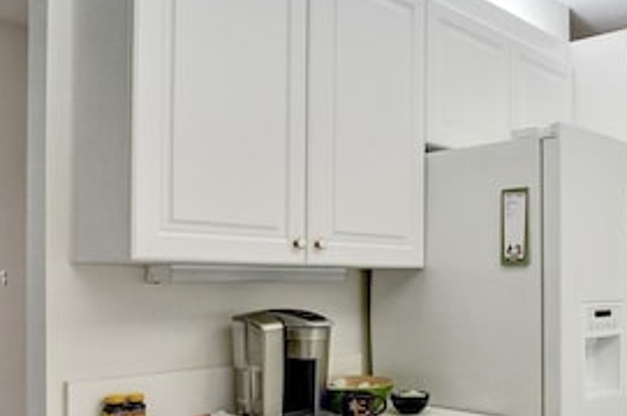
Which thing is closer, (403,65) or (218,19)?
(218,19)

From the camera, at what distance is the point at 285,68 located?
7.03ft

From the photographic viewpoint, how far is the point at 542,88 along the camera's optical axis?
313cm

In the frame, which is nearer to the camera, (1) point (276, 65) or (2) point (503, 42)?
(1) point (276, 65)

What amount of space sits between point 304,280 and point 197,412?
1.79 feet

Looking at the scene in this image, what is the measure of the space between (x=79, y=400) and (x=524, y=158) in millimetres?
1416

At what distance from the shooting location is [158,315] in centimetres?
221

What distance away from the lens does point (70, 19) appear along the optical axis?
2.14m

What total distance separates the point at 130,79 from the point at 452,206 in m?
1.05

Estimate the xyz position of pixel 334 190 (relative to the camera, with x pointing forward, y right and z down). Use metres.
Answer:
(2.23, 0.07, -0.05)

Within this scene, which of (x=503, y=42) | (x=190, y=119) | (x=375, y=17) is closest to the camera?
(x=190, y=119)

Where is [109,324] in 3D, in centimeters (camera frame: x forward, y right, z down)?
(212, -53, 32)

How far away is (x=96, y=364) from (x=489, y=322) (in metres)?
1.13

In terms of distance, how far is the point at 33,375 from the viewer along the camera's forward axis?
207 cm

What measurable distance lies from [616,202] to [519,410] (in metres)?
0.74

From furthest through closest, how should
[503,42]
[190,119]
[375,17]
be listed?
[503,42], [375,17], [190,119]

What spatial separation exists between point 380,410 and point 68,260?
99cm

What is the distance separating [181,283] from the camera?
2238 millimetres

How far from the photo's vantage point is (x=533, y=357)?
211 cm

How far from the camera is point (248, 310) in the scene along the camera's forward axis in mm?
2406

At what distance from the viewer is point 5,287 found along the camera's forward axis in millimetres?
3164

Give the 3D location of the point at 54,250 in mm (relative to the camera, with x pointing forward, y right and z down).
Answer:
(2056, -645, 120)

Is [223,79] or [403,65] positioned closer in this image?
[223,79]
